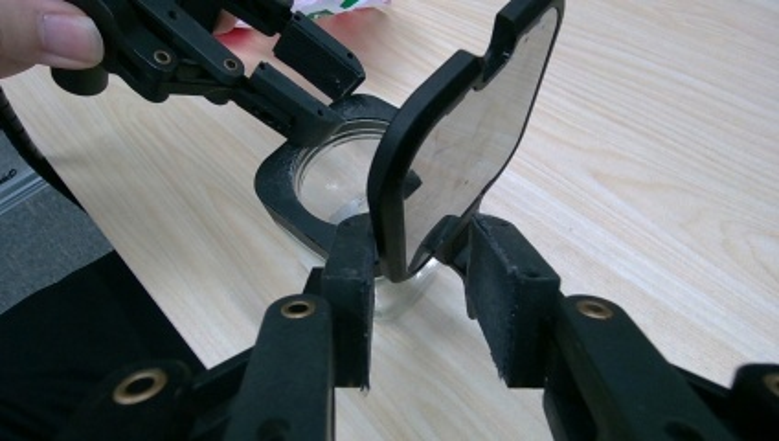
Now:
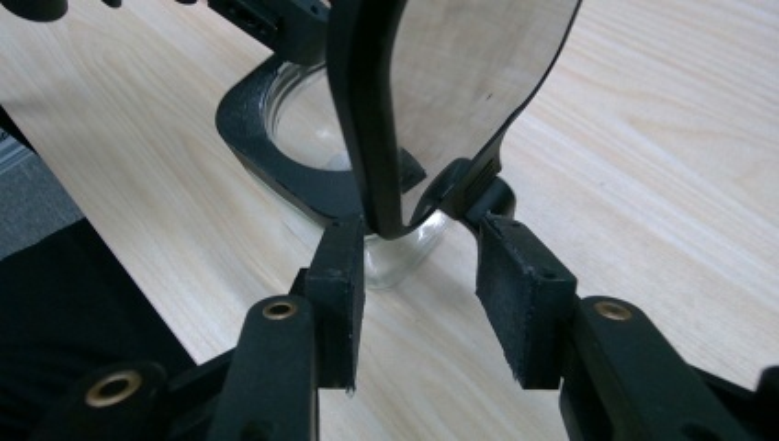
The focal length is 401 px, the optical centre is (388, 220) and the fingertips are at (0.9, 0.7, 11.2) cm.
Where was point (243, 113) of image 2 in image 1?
[277, 179]
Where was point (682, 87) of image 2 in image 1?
[637, 145]
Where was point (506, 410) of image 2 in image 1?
[491, 426]
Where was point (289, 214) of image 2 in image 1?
[304, 254]
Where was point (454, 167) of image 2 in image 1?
[446, 222]
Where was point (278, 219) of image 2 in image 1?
[294, 259]
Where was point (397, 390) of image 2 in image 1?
[398, 409]
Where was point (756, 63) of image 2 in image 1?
[697, 126]
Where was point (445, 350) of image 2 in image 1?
[439, 374]
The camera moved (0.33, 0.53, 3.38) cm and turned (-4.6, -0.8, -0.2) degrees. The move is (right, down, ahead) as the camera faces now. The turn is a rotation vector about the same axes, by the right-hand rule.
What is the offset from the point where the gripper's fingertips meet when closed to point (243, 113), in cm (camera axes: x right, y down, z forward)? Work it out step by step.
Match in image 1: (277, 179)
Lens distortion: small
With the camera's turn undone = (277, 179) rotated by (4.6, 0.8, 0.2) degrees = (282, 146)
Shift in x = 282 − 243 = 39 px
Pixels from centre = 282 − 388 = -106 px
Depth = (focal length × move right − pixels from centre × move ahead) / shift = (401 × 0.33 − (-106) × 3.38) / 39 = (132.33 − (-358.28)) / 39 = 490.61 / 39 = 12.6 cm
Right of the camera = (x − centre x) × depth / focal length = (243 − 388) × 12.6 / 401 = -4.6 cm
Down from the camera = (y − centre y) × depth / focal length = (113 − 220) × 12.6 / 401 = -3.4 cm
From the fingertips = (right, down, depth) − fingertips = (-4.6, -3.4, 12.6) − (0.9, 0.7, 11.2) = (-5.5, -4.1, 1.4) cm
Would the fingertips close on that exact spot? no
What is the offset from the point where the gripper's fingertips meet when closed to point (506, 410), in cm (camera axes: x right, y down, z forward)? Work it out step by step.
Match in image 1: (491, 426)
Lens distortion: small
With the camera's turn undone = (491, 426) rotated by (4.6, 0.8, 0.2) degrees = (492, 388)
Shift in y = 388 − 410 = -22 px
Pixels from centre = 388 − 220 = 168 px
Depth = (focal length × move down − pixels from centre × move ahead) / shift = (401 × 0.53 − 168 × 3.38) / (-22) = (212.53 − 567.84) / (-22) = -355.31 / (-22) = 16.2 cm
Right of the camera = (x − centre x) × depth / focal length = (506 − 388) × 16.2 / 401 = 4.8 cm
Down from the camera = (y − centre y) × depth / focal length = (410 − 220) × 16.2 / 401 = 7.7 cm
From the fingertips = (right, down, depth) − fingertips = (4.8, 7.7, 16.2) − (0.9, 0.7, 11.2) = (3.9, 7.0, 5.0) cm
Would the fingertips close on that exact spot? no
